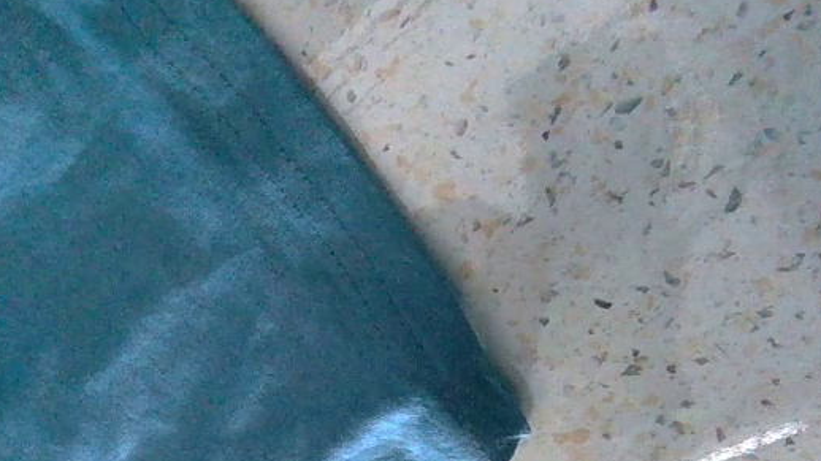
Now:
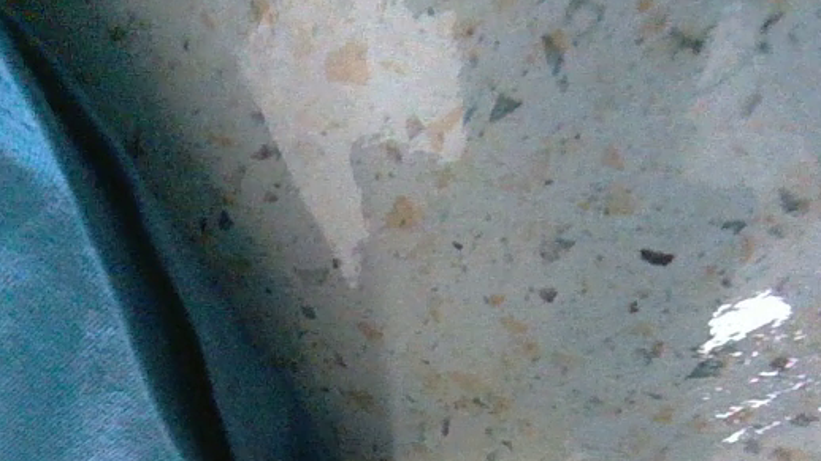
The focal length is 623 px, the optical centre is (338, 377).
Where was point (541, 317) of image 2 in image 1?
[540, 335]
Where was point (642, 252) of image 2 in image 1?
[595, 300]
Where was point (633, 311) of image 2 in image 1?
[590, 333]
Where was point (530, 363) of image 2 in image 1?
[532, 361]
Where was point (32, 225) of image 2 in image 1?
[237, 258]
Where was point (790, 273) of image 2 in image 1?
[673, 316]
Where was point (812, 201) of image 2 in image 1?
[680, 279]
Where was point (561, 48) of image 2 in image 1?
[555, 194]
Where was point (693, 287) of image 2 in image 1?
[623, 321]
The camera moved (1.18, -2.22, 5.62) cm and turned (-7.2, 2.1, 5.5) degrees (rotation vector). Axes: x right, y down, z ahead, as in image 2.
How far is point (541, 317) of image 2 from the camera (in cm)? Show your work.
Same point in image 1: (540, 335)
Lens distortion: small
Corrected for the turn = (540, 335) rotated by (7.2, -2.1, -5.5) degrees = (510, 238)
Parallax in y = 238 − 317 = -79 px
Pixels from centre = 238 − 377 = -139 px
Depth = (focal length × move down − pixels from centre × move ahead) ÷ parallax = (623 × (-2.22) − (-139) × 5.62) ÷ (-79) = (-1383.06 − (-781.18)) ÷ (-79) = -601.88 ÷ (-79) = 7.6 cm
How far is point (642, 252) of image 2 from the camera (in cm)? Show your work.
Same point in image 1: (595, 300)
Lens distortion: small
Corrected for the turn = (595, 300) rotated by (7.2, -2.1, -5.5) degrees = (563, 197)
Parallax in x = 563 − 642 = -79 px
Pixels from centre = 563 − 338 = 225 px
Depth = (focal length × move right − pixels from centre × move ahead) ÷ parallax = (623 × 1.18 − 225 × 5.62) ÷ (-79) = (735.14 − 1264.5) ÷ (-79) = -529.36 ÷ (-79) = 6.7 cm
